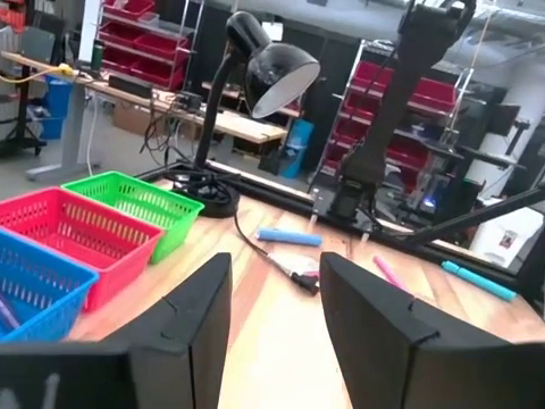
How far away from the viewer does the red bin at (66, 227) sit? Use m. ~0.422m
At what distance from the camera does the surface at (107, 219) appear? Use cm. ~41.2cm
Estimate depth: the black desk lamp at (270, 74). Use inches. ~21.1in
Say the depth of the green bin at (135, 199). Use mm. ~528mm
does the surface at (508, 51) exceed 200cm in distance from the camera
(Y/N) Y
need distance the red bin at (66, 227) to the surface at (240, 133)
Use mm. ~1589mm
